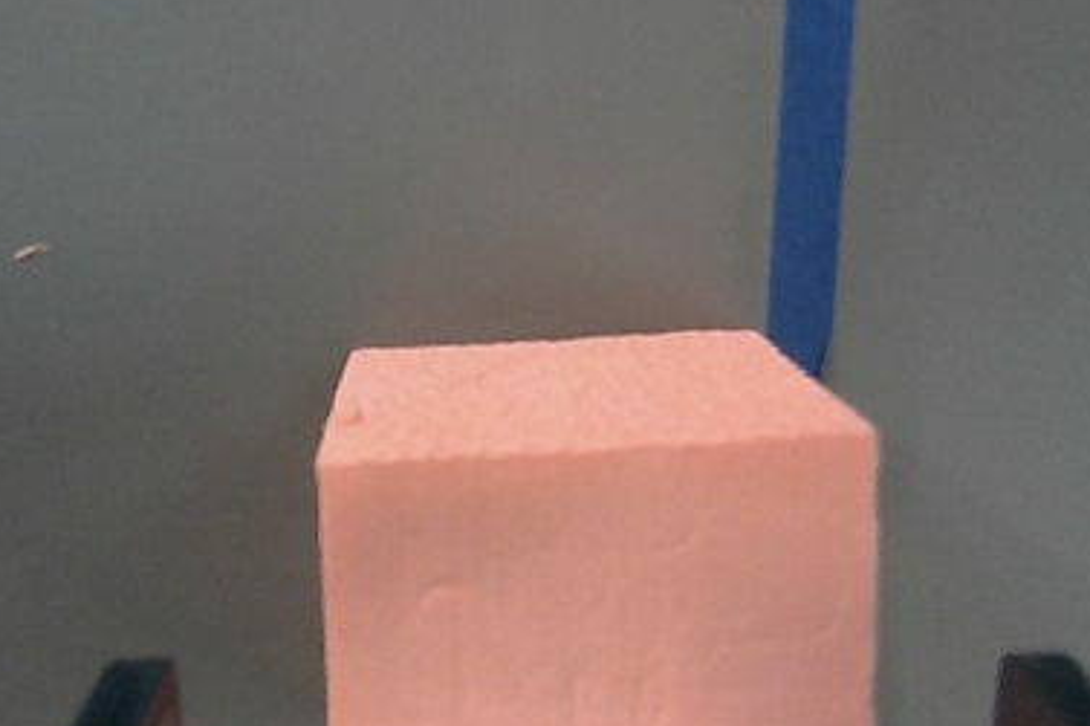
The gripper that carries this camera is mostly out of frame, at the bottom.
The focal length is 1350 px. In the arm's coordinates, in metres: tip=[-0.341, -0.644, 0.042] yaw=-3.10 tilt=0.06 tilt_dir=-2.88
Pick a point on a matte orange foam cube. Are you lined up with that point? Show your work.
Matte orange foam cube: at (599, 542)
Spot straight below the gripper: (583, 694)
Gap right in the picture ≈ 0.001 m
Gap up in the picture ≈ 0.024 m
Picture right, in the arm's axes = (cos(yaw), sin(yaw)) = (cos(-3.10), sin(-3.10)) = (-0.999, -0.042)
Picture up, in the arm's axes = (-sin(yaw), cos(yaw)) = (0.042, -0.999)
Move = gap right * picture right + gap up * picture up = 0.001 * (-0.999, -0.042) + 0.024 * (0.042, -0.999) = (0.000, -0.024) m
Goal = tip + move = (-0.341, -0.644) + (0.000, -0.024) = (-0.341, -0.668) m
Distance to move = sqrt(0.000^2 + (-0.024)^2) = 0.024 m
Lined up (within 0.02 m)? 0.024 >= 0.02, so no
